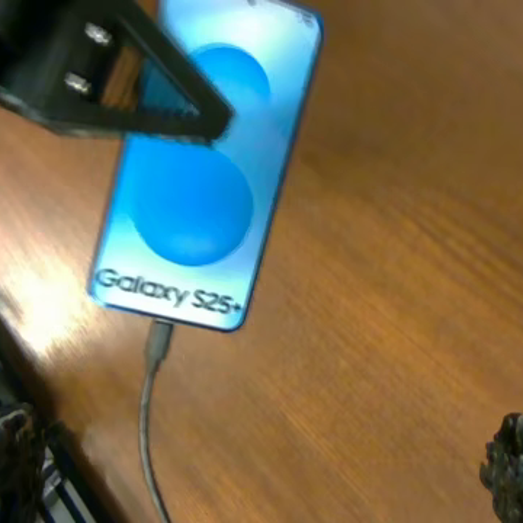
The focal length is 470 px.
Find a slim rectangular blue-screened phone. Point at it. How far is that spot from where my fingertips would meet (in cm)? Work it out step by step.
Where the fingertips would meet: at (272, 433), depth: about 9.5 cm
Slim rectangular blue-screened phone: at (195, 191), depth: about 21.9 cm
Ahead = object depth - fingertip depth = 21.9 - 9.5 = 12.4 cm
Right of the fingertips: about -3.6 cm
Down from the fingertips: about -6.7 cm
Total distance = sqrt(ahead^2 + right^2 + down^2) = sqrt(12.4^2 + (-3.6)^2 + (-6.7)^2) = 14.5 cm
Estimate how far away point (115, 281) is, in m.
0.218
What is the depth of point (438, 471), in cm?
31.2
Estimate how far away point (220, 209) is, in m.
0.221
